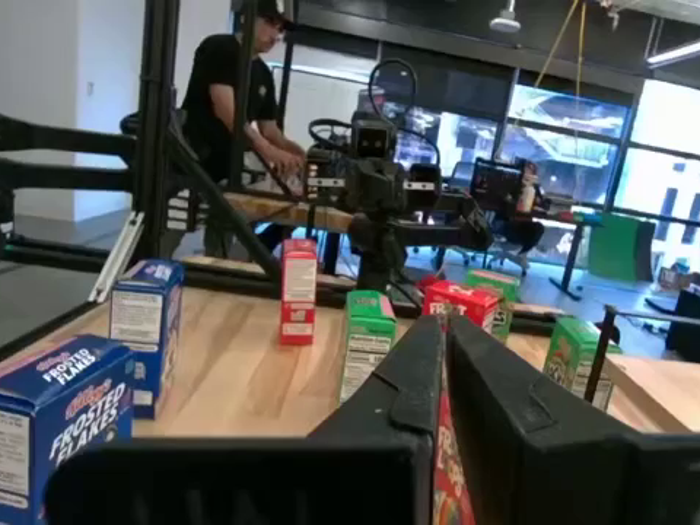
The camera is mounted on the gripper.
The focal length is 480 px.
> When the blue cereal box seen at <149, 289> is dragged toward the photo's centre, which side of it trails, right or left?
left
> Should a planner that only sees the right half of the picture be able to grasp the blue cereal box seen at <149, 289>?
no
